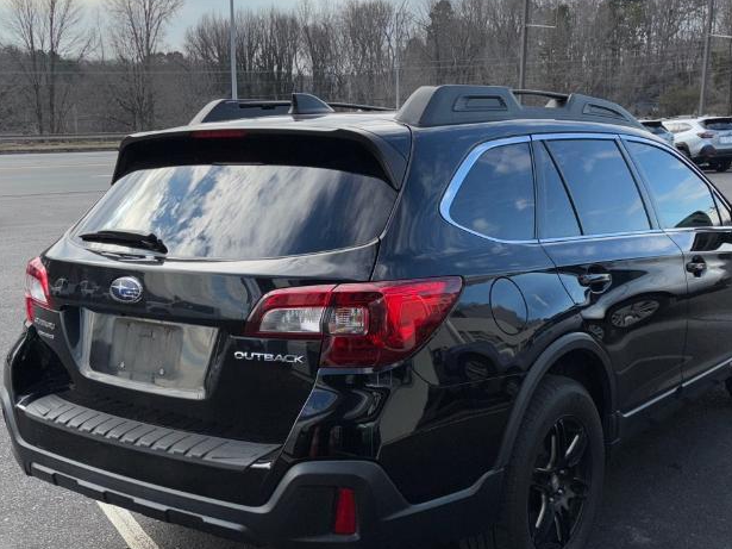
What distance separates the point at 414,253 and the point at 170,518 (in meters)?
1.16

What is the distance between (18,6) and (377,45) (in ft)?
94.0

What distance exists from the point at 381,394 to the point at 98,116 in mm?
69785

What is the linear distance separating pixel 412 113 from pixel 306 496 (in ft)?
4.73

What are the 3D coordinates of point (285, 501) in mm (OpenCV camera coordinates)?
(-239, 675, 2654)

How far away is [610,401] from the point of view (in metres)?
3.63

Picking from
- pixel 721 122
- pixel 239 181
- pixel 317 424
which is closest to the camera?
pixel 317 424

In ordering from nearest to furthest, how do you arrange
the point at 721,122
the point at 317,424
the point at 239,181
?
the point at 317,424, the point at 239,181, the point at 721,122

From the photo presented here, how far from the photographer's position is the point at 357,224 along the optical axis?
2.87 metres

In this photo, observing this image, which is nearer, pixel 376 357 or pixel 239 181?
pixel 376 357

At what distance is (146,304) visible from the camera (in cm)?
303

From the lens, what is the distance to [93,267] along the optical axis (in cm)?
325

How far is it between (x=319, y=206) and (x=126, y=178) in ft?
3.63

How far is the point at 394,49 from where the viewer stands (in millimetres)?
74770

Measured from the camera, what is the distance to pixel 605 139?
412 cm

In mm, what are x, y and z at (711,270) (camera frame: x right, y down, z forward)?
(1764, -20, 4470)

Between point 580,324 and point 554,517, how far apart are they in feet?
2.46

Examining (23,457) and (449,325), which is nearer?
(449,325)

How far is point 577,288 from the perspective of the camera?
3.40m

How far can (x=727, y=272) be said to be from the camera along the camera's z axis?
465 centimetres

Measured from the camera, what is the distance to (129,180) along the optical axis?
12.0ft

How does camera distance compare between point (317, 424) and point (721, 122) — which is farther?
point (721, 122)

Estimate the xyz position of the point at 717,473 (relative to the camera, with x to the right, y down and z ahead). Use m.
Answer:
(1.79, 1.01, 4.42)
